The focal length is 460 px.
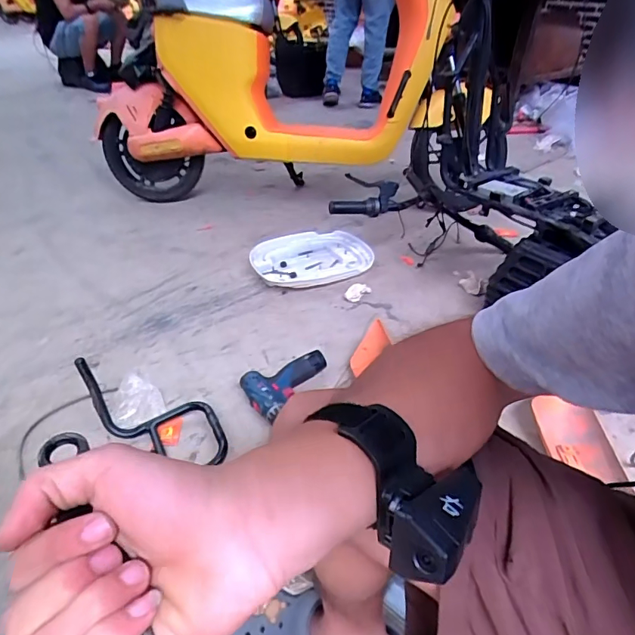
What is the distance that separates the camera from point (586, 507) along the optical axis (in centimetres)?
32.6

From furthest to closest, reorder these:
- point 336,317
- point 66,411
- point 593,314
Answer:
1. point 336,317
2. point 66,411
3. point 593,314

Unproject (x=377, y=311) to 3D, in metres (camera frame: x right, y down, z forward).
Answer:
(0.161, -0.015, 1.235)

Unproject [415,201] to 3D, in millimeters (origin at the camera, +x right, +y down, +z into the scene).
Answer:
(300, -355, 1411)

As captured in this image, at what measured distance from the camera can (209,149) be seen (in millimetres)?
1642

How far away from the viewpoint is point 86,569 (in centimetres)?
18.8

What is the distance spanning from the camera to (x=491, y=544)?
1.022ft

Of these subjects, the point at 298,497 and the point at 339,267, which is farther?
the point at 339,267

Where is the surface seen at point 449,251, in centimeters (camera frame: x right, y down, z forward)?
(43.9, -22.0, 153.6)

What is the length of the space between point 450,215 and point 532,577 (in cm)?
130.9

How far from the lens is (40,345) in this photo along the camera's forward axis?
43.59 inches

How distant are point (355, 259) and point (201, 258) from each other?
505mm

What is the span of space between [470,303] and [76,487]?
3.958 feet

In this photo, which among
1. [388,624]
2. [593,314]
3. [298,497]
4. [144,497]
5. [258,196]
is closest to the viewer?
[144,497]

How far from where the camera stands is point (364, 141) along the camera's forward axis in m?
1.588

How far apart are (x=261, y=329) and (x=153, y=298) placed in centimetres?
34.6

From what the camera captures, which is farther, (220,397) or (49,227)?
(49,227)

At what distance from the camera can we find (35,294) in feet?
4.181

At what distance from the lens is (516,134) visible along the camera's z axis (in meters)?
2.181

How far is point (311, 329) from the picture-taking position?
1.164m

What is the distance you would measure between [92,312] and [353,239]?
0.814 m

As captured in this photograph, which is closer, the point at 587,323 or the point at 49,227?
the point at 587,323

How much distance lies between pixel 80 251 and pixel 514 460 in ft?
4.882
